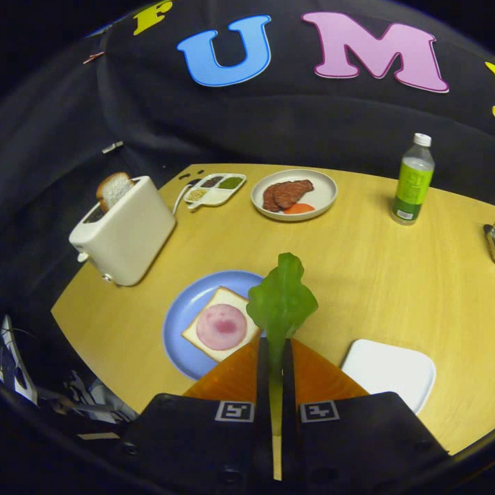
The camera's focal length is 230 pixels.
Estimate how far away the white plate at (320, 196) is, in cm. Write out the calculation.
Actual span ≈ 20.8 cm
Opposite edges: (251, 195), (336, 195)
Span in the image = 336 - 251 = 85 px
Distance = focal length · actual span / span in the image = 230 · 20.8 / 85 = 56.3 cm
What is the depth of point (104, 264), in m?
0.350
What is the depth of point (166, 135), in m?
0.743
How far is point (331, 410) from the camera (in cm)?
6.2
